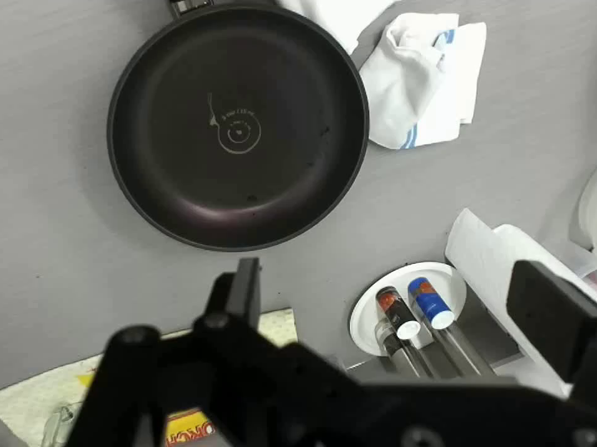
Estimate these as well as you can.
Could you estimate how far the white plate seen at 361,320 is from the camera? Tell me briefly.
Looks like 0.775 metres.
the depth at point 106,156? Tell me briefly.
Around 0.561 metres.
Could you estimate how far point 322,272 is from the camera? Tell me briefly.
Depth: 0.742 metres.
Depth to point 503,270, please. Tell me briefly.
It's roughly 0.615 metres from the lens.
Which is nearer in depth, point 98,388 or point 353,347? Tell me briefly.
Looks like point 98,388.
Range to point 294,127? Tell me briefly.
Its depth is about 0.599 metres.
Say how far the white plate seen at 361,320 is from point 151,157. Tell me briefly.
Around 0.434 metres, point to point.
